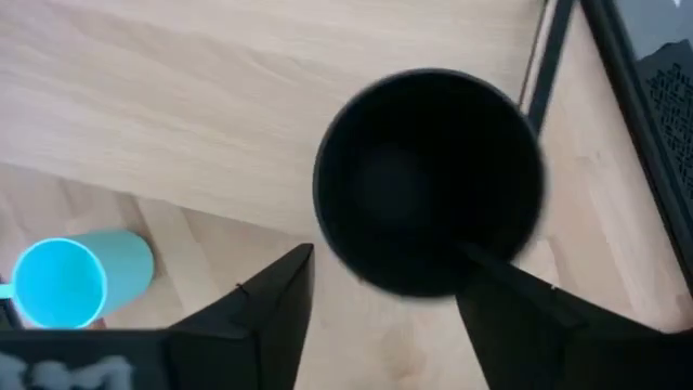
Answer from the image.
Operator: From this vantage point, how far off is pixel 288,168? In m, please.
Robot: Around 0.245 m.
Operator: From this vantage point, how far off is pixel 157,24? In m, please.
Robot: Around 0.243 m.
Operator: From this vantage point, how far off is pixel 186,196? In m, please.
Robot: Around 0.249 m.
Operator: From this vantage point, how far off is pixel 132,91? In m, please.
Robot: Around 0.246 m.
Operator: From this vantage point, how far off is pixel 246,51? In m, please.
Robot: Around 0.242 m.
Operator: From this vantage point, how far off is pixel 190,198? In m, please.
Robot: Around 0.249 m.
